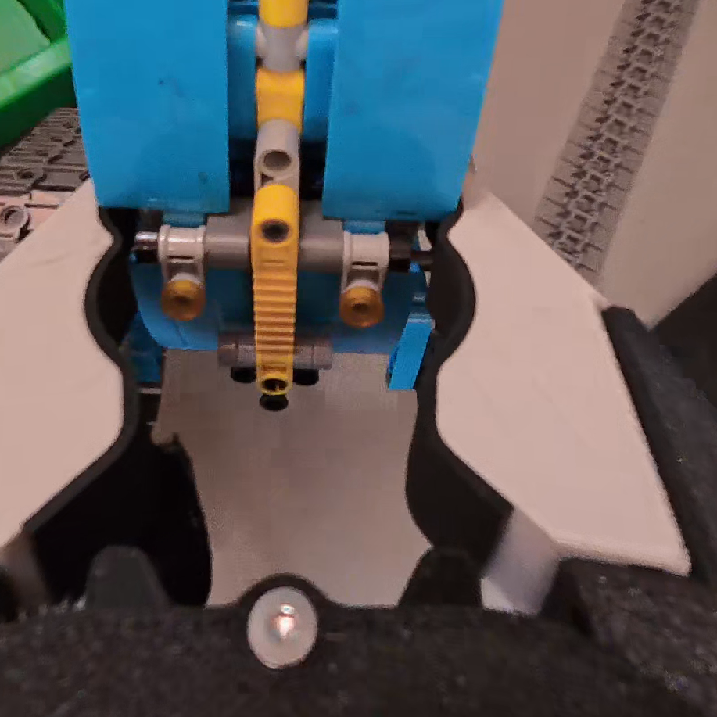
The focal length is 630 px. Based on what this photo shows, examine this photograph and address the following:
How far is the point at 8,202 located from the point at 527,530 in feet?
0.465

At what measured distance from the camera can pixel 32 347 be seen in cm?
8.1

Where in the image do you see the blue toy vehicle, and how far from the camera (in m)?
(275, 53), 0.089 m

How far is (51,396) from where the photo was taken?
0.248 feet

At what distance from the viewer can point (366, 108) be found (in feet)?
0.305

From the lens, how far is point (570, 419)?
81mm

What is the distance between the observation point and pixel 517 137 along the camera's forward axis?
32.3 centimetres

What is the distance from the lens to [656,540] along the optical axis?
71 mm

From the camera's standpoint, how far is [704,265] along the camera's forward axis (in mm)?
336

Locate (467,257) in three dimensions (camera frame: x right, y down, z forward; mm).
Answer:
(17, -18, 102)

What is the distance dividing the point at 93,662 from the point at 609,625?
4.4 cm

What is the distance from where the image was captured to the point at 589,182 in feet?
1.076

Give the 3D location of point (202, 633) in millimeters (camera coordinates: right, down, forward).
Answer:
(-13, 21, 56)
